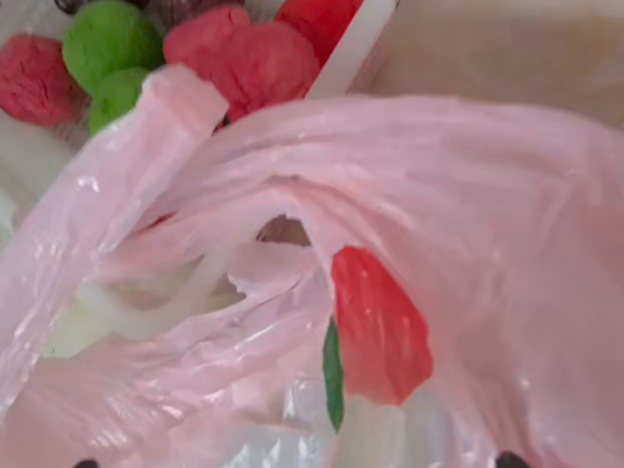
Q1. Can you tell me which is farther away, the point at <430, 305> or the point at <44, 76>?
A1. The point at <44, 76>.

Q2. Less than 400mm between the lens and the point at <354, 340>? Reply YES or NO.
A2. YES.

Q3. Is the camera closer to the point at <1, 87> than to the point at <424, 135>? Reply YES or NO.
A3. NO.

Q4. depth of the point at <117, 419>
[mm] No need to be exact.
A4. About 199mm.

